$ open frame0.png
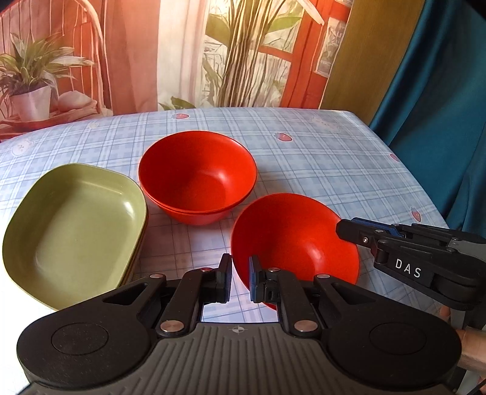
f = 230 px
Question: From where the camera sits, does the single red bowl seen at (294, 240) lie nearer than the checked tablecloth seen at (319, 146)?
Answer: yes

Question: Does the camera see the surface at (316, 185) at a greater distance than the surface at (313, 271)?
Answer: yes

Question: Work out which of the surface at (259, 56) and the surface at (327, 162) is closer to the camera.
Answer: surface at (327, 162)

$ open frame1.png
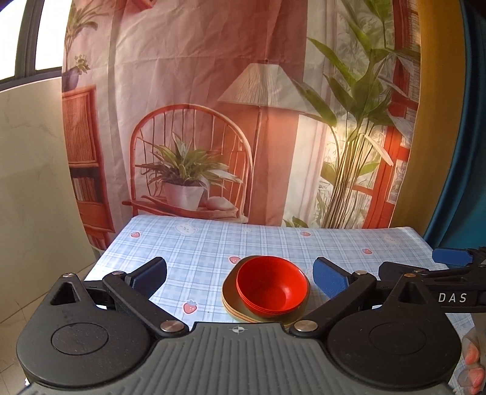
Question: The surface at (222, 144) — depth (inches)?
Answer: 26.2

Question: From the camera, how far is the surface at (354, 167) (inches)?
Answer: 25.4

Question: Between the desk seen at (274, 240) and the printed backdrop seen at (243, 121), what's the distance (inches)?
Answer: 13.7

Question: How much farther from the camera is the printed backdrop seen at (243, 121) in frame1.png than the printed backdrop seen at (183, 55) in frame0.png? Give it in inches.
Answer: 9.1

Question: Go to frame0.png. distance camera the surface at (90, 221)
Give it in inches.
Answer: 8.5

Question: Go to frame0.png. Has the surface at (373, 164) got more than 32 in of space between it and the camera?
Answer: no

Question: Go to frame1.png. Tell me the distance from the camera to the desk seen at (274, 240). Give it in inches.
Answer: 23.6

